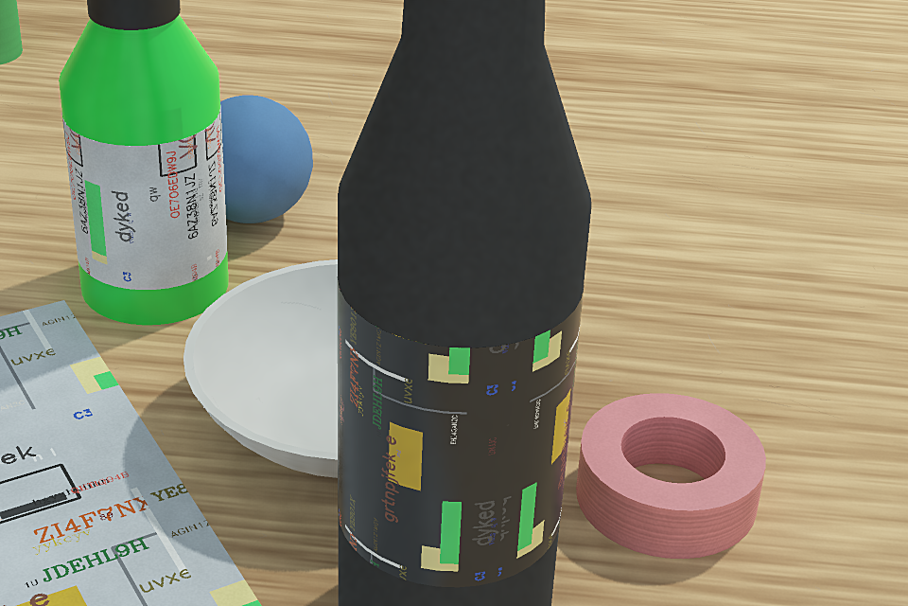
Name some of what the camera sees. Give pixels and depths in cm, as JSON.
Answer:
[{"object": "ball", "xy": [262, 158], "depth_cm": 59.9}]

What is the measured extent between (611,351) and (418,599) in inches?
6.95

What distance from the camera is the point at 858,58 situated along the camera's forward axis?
2.552 feet

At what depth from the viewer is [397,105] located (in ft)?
1.168

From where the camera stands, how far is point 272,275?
1.803 ft

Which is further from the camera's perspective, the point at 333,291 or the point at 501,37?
the point at 333,291

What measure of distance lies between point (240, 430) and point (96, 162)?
11.7 cm

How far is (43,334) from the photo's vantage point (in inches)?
22.19

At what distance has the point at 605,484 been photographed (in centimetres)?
48.0

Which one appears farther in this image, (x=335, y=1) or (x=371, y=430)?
(x=335, y=1)

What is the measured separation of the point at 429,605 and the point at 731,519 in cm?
11.0

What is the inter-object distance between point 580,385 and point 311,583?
0.427ft

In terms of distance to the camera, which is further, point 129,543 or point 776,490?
point 776,490

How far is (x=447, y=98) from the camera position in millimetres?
349

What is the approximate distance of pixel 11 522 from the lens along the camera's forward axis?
1.587 feet

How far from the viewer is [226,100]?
61.3cm

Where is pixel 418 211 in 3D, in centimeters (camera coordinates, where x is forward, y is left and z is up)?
(35.6, 0.8, 2.0)

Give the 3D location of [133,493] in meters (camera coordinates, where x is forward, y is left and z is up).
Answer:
(0.496, 0.098, -0.059)
